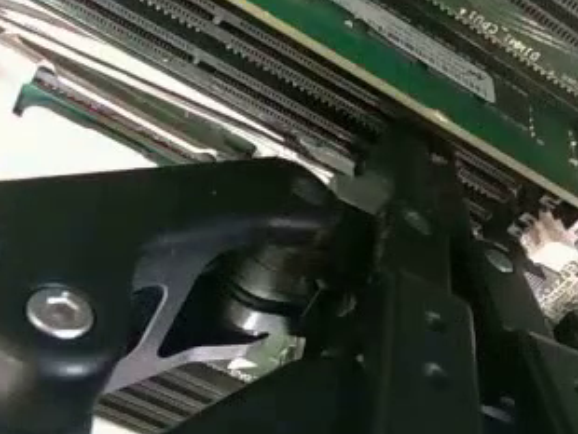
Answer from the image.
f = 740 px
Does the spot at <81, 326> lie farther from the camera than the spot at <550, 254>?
no
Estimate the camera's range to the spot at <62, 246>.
0.081 meters
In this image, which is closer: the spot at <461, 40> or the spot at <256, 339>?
the spot at <256, 339>
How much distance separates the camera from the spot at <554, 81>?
0.143 meters
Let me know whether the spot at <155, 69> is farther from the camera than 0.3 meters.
no
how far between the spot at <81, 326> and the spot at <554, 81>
0.108 meters
